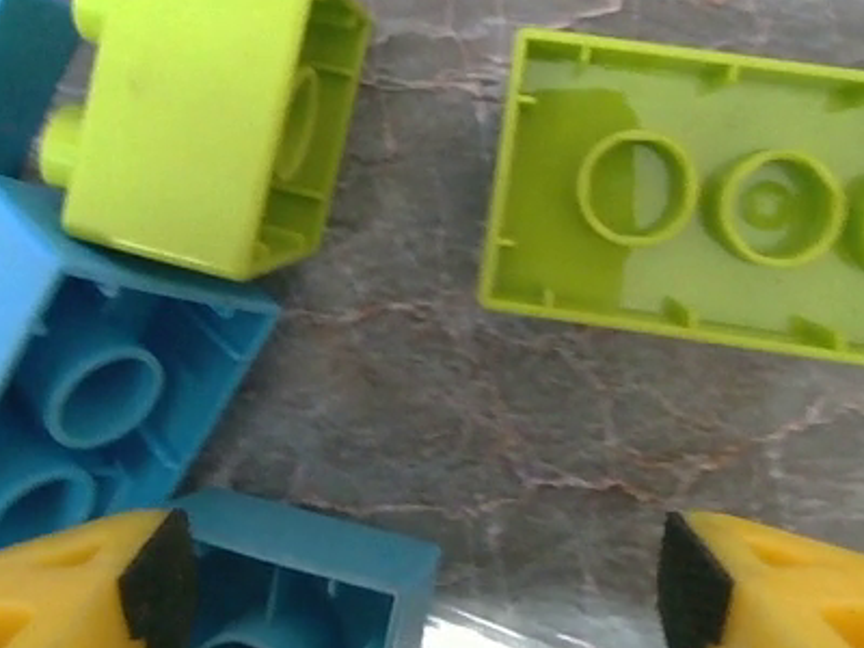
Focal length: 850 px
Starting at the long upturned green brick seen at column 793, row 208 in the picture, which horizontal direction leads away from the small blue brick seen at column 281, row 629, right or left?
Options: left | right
right
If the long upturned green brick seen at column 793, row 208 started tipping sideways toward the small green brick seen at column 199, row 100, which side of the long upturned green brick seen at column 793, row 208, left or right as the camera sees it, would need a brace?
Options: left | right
left
